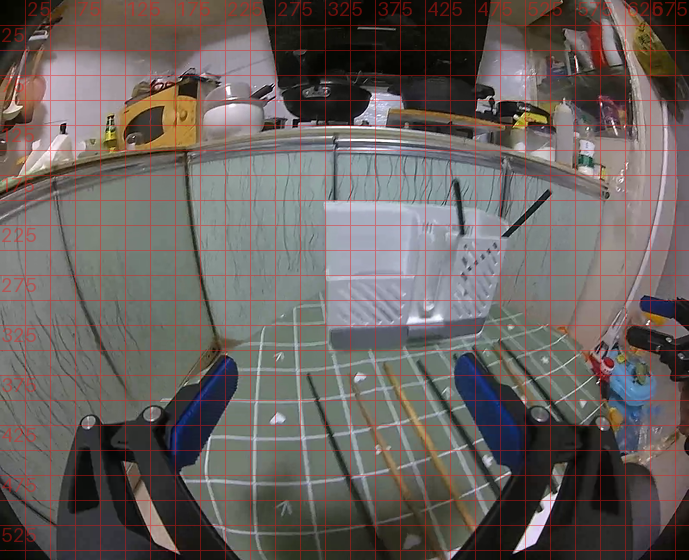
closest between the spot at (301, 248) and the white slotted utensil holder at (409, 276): white slotted utensil holder at (409, 276)
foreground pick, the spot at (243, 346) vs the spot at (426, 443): spot at (426, 443)
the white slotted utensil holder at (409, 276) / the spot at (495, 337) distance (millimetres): 205
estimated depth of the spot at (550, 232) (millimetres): 593
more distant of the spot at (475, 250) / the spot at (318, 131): spot at (318, 131)
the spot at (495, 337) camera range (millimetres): 377
